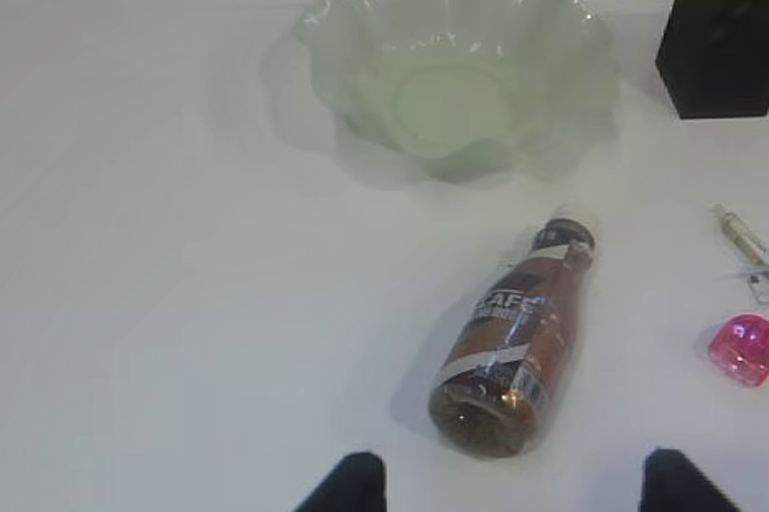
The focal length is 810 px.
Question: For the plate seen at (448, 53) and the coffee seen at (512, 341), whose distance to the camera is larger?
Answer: the plate

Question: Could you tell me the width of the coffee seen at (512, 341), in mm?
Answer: 57mm

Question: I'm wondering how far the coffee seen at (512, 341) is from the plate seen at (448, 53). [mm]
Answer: 305mm

